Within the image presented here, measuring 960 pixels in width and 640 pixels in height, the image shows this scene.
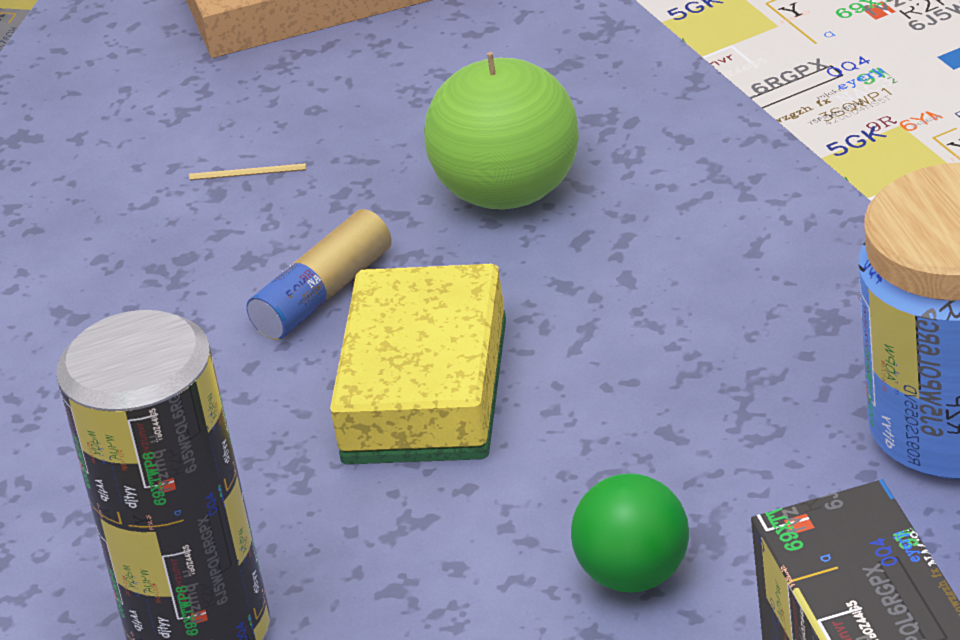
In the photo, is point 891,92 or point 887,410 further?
point 891,92

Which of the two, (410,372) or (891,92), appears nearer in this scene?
(410,372)

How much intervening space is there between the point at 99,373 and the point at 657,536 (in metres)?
0.208

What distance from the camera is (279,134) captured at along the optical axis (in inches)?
54.75

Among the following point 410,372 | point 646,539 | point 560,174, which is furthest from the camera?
point 560,174

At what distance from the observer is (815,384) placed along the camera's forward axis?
3.950ft

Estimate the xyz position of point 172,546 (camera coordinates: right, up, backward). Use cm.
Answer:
(-10.7, -7.9, -107.2)

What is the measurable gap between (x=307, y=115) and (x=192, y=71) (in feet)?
0.242

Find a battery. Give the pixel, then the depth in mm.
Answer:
(318, 274), 1272 mm

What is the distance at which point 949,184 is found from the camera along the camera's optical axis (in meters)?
1.127

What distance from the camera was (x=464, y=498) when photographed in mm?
1176

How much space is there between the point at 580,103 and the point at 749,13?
0.100m

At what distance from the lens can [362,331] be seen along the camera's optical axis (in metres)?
1.218

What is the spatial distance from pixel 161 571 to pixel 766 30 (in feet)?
1.524

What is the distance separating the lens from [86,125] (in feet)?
4.647

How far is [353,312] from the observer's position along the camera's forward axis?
122.9 cm

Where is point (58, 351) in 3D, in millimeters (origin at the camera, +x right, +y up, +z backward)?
(-175, -13, -1282)

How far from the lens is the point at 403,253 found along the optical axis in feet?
4.287
